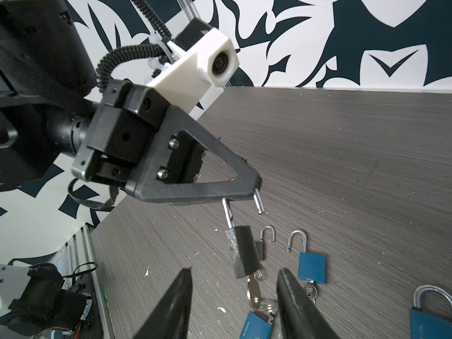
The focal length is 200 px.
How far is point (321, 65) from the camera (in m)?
0.546
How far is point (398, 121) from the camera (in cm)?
38.3
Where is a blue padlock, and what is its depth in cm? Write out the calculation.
Position in the image: (252, 325)
Edges: (244, 325), (272, 326)
Span in the image = √((272 - 244)² + (326 - 325)²) = 28 px
True span ≈ 3.9 cm
Distance = focal length × true span / span in the image = 200 × 3.9 / 28 = 27.9 cm
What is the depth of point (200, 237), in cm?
42.5
